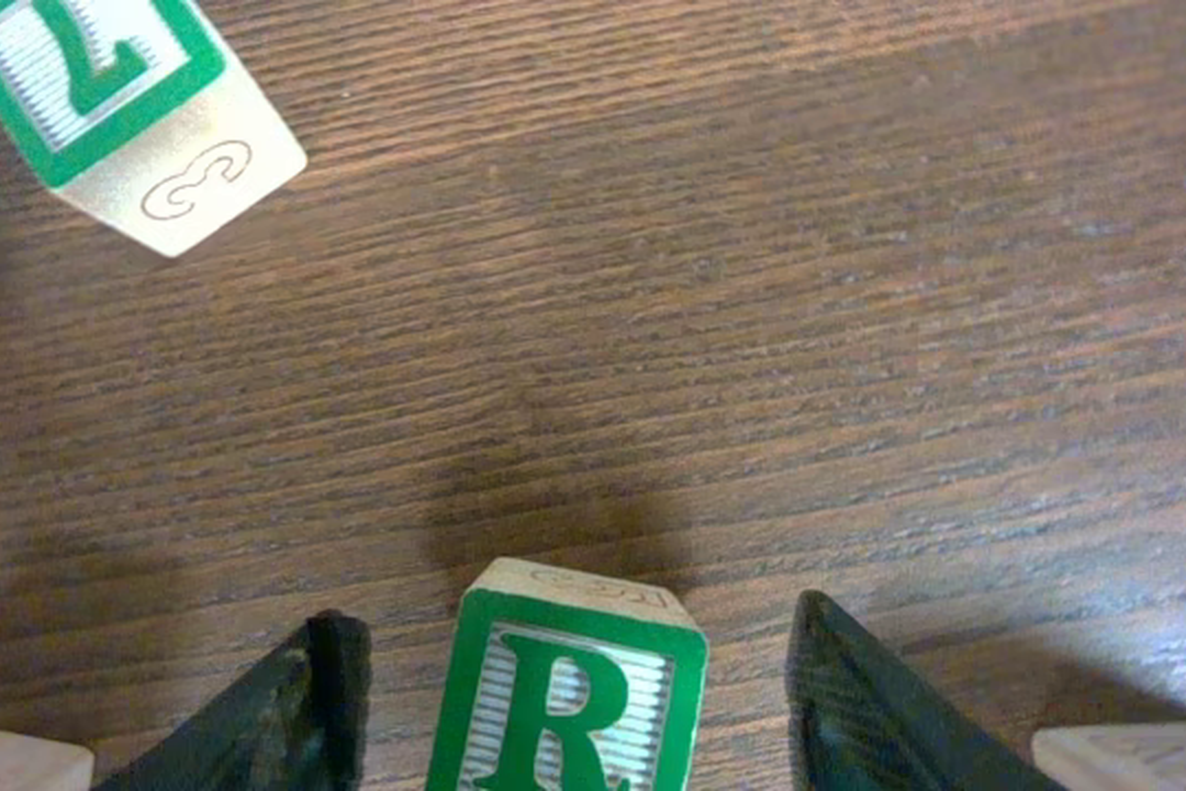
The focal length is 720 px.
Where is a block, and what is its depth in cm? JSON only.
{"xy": [578, 666], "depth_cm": 8.3}
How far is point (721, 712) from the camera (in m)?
0.12
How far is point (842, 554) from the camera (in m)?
0.12
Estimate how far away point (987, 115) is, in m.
0.13
